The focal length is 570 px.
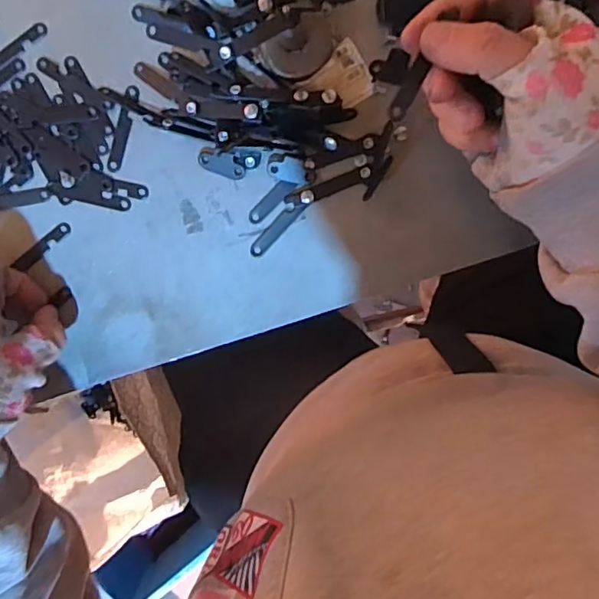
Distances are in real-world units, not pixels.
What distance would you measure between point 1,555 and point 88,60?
11.00 inches

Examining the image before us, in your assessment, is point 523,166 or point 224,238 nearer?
point 523,166

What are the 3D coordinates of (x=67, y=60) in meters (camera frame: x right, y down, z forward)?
(-0.140, -0.144, 0.341)

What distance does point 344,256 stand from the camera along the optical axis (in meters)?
0.346

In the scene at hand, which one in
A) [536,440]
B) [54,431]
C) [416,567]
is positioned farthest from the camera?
[54,431]

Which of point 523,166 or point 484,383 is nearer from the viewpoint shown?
point 523,166

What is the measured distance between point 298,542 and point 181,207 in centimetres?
20.3

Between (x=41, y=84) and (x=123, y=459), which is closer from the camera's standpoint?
(x=41, y=84)

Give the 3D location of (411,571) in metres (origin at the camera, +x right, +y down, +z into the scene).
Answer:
(0.051, 0.123, 0.257)

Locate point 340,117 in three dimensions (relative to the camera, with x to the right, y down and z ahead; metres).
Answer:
(0.024, -0.106, 0.329)

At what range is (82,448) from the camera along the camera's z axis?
719 millimetres

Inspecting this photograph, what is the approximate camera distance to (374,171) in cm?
32.8

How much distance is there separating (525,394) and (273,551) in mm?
179

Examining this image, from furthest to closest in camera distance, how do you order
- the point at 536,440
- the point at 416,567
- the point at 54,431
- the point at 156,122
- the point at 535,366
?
the point at 54,431
the point at 535,366
the point at 156,122
the point at 536,440
the point at 416,567

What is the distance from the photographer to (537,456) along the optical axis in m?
0.281

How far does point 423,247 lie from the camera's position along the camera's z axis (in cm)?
34.4

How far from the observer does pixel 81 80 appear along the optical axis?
343 mm

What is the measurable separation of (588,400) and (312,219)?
189 mm

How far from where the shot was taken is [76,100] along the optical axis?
34.4cm

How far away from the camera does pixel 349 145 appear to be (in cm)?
33.4

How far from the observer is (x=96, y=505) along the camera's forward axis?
2.034ft

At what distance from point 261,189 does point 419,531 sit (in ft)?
0.679

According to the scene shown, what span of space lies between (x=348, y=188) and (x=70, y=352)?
0.206m
